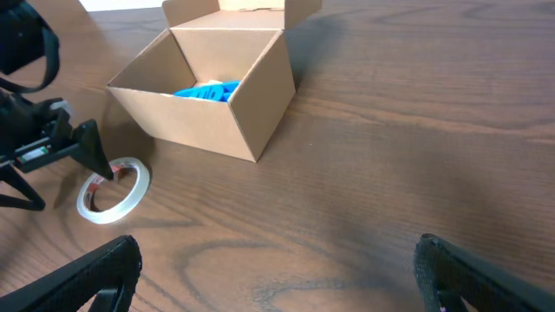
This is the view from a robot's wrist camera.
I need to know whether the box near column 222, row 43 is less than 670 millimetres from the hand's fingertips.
Yes

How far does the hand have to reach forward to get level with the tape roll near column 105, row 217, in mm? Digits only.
206

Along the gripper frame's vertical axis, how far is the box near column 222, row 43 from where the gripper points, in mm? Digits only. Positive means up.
49

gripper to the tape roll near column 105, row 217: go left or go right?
left

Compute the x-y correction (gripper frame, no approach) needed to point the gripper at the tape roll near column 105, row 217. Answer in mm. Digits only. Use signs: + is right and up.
-209, -141

